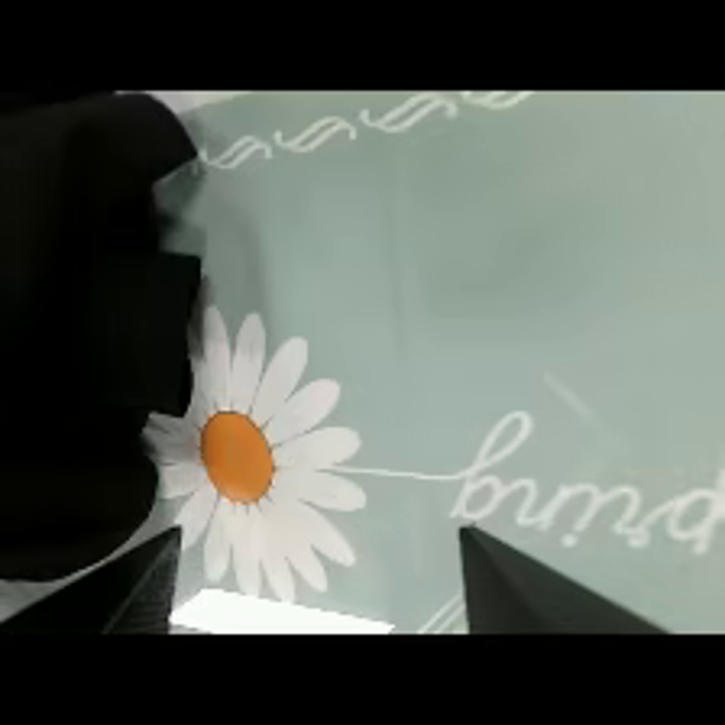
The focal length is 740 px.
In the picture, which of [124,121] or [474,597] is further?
[124,121]

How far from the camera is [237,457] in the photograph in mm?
315

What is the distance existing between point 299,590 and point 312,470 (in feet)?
0.186

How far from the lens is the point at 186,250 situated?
0.306 meters

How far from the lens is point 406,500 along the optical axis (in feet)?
0.887

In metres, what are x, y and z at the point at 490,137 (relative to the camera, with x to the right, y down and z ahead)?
(0.053, -0.080, 0.224)

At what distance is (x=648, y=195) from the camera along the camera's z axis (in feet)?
0.668

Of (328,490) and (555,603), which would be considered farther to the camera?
(328,490)

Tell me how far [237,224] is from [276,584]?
0.152m

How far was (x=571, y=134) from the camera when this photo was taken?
0.693 ft

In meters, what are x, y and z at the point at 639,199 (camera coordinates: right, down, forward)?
(0.089, -0.056, 0.205)

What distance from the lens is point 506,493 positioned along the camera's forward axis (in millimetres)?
247

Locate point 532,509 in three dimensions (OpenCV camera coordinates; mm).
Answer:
(71, 35, 243)

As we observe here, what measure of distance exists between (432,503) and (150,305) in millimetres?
132

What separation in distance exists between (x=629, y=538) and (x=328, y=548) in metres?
0.116

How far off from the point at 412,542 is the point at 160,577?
0.405 ft

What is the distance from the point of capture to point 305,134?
0.260 meters

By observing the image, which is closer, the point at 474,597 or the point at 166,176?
the point at 474,597

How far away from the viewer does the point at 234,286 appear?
294 mm

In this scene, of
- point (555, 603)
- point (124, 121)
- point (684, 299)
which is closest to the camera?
point (555, 603)

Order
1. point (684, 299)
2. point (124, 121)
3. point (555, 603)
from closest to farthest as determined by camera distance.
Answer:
point (555, 603)
point (684, 299)
point (124, 121)

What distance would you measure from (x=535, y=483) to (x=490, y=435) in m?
0.021

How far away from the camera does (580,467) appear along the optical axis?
0.230 meters
